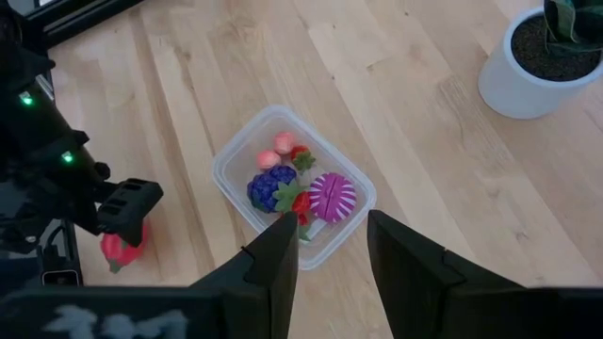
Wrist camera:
would the pink-and-white striped fruit at [332, 187] be more than 8.7 cm across No
Is the white pot nearer to the camera than the container at [236, 169], or the other way round? The white pot
